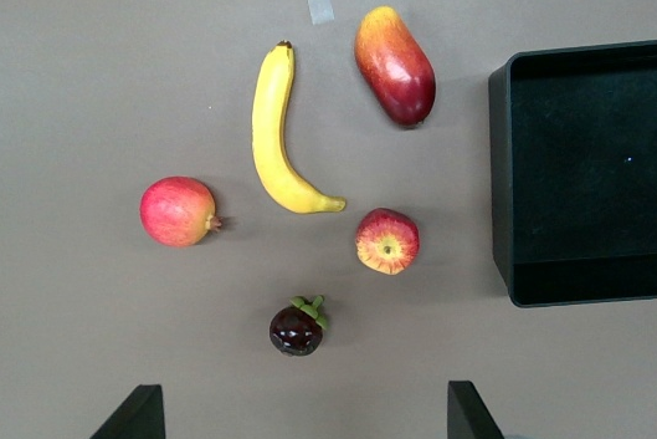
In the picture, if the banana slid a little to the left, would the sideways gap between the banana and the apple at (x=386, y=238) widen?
yes

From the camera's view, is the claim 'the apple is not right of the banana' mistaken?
yes

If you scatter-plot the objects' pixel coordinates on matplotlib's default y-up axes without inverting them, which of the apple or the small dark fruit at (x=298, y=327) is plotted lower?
the apple

